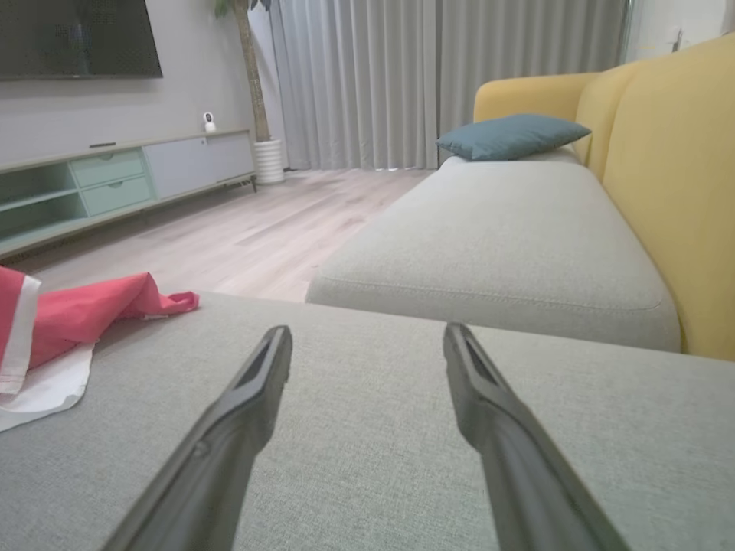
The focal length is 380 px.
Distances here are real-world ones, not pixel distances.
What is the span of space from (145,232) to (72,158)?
0.545 m

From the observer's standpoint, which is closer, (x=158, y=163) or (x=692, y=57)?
(x=692, y=57)

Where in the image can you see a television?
[37,38]

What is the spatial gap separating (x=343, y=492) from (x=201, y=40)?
11.917ft

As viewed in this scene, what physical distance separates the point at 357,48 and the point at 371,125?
658 millimetres

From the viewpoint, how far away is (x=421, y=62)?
3406 mm

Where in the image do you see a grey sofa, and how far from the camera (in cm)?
(500, 244), 62.4 cm

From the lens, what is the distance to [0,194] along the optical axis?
1760 millimetres

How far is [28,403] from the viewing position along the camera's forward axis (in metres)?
0.304

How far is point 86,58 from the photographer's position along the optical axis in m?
2.162

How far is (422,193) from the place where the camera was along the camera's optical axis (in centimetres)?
103.8

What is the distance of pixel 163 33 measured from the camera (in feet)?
8.842

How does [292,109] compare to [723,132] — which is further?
[292,109]

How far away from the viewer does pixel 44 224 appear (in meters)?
1.931

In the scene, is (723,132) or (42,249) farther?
(42,249)

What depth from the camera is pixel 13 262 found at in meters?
1.956

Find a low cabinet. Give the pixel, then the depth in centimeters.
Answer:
(86,188), 197.2 centimeters

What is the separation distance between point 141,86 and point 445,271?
2859 mm

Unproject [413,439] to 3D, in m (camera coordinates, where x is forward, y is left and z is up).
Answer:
(0.243, -0.030, -0.109)

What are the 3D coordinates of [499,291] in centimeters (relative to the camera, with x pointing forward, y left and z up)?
(53.8, -18.7, -2.3)
